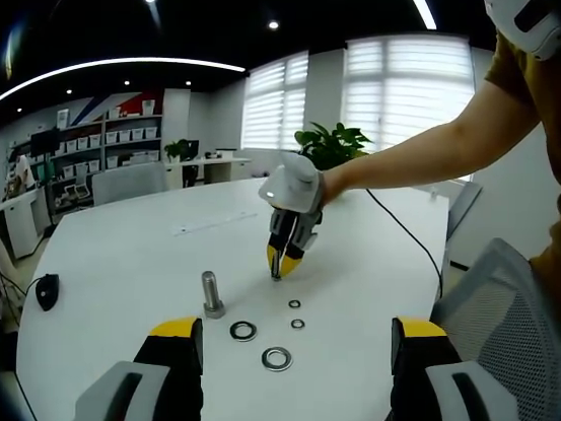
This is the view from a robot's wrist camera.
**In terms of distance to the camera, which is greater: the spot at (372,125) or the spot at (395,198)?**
the spot at (372,125)

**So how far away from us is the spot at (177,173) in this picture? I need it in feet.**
8.2 feet

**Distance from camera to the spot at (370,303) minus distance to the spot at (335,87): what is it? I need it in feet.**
-6.8 feet

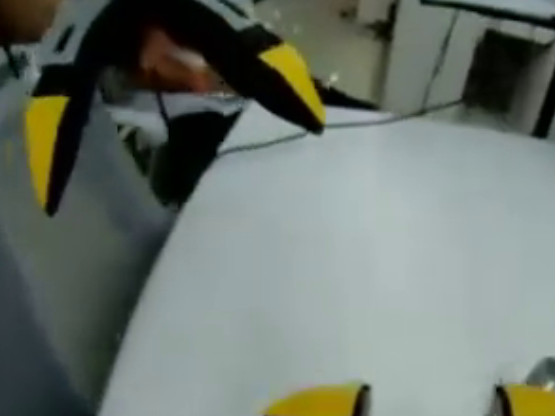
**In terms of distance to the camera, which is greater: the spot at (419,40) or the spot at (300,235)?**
the spot at (419,40)

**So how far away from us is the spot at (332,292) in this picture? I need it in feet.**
0.9 feet

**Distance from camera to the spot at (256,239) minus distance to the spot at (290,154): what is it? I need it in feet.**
-0.3 feet

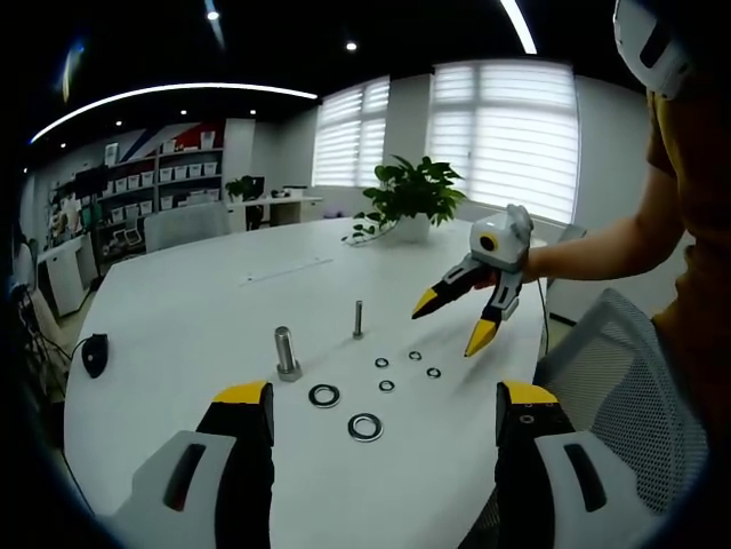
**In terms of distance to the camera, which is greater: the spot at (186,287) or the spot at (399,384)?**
the spot at (186,287)

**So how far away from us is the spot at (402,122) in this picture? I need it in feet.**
7.9 feet

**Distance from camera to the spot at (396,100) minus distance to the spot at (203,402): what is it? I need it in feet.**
7.1 feet

